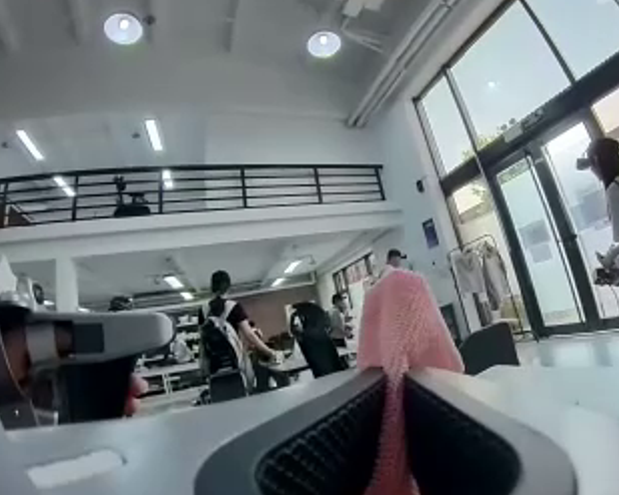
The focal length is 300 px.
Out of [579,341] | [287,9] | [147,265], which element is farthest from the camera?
[147,265]

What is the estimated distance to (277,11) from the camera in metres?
4.058

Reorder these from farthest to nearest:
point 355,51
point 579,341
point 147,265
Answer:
1. point 147,265
2. point 355,51
3. point 579,341

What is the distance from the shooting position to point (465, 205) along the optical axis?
12.828 feet

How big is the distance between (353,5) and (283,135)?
2.447m

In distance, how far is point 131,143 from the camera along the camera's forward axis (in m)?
5.980

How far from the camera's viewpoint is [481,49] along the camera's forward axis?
10.341ft

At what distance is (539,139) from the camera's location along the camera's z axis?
260.0 centimetres

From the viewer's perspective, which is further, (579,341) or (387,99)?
(387,99)

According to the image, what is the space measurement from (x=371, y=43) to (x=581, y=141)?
3405 mm

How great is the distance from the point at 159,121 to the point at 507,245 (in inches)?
228.98

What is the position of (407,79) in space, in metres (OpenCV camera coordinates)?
(1.476, -2.756, 4.340)

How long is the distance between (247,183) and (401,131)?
2676mm

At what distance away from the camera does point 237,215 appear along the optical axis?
4.455m

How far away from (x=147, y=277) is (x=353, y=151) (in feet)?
15.782

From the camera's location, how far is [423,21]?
326.7 cm

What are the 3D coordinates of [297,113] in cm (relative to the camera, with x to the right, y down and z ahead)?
(-29.4, -239.7, 530.8)

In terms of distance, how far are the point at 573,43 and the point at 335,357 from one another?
3671mm

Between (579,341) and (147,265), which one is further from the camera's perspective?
(147,265)

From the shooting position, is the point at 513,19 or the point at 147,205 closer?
the point at 513,19

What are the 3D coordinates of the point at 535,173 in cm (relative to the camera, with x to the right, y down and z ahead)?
(250.9, -83.3, 273.2)

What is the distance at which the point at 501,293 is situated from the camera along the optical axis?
2.969 meters

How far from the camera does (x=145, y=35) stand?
421.4 centimetres
